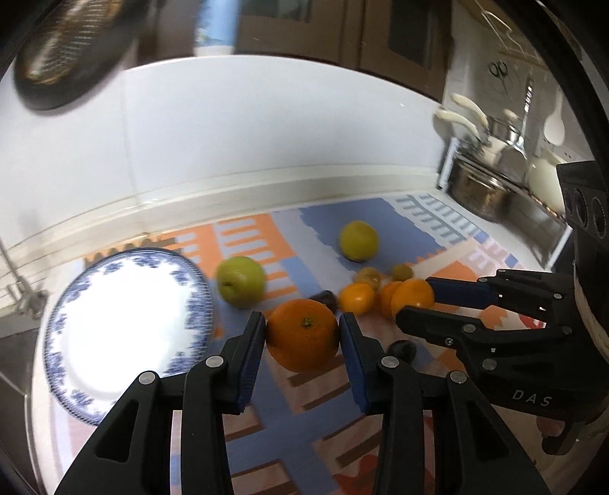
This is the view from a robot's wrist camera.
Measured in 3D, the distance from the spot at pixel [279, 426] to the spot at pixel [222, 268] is 141 millimeters.
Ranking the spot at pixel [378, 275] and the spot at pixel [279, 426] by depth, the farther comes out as the spot at pixel [378, 275].
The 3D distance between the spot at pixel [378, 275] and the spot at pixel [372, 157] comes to 305 millimeters.
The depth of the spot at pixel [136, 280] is 221 millimeters.
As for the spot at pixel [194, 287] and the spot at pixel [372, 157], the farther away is the spot at pixel [372, 157].
